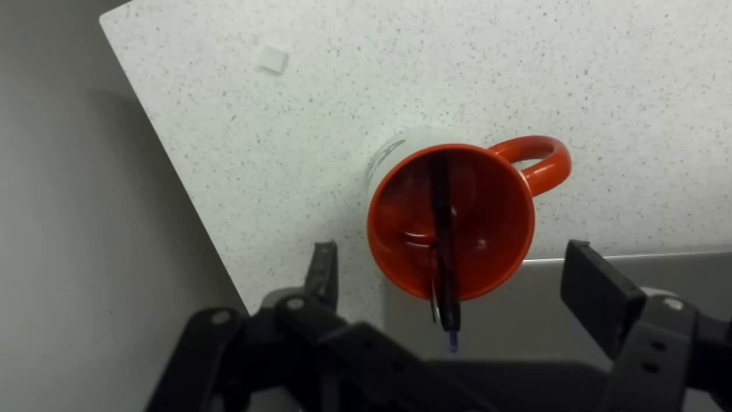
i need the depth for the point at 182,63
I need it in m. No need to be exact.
Depth: 0.28 metres.
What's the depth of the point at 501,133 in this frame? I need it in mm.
It's about 297 millimetres away.
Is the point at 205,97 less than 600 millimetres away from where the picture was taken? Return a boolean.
True
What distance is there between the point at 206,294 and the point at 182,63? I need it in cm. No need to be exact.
About 22 centimetres apart.
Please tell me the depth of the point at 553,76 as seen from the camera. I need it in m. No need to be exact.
0.29 metres from the camera.
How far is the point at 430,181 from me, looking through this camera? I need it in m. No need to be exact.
Looks like 0.28 metres.
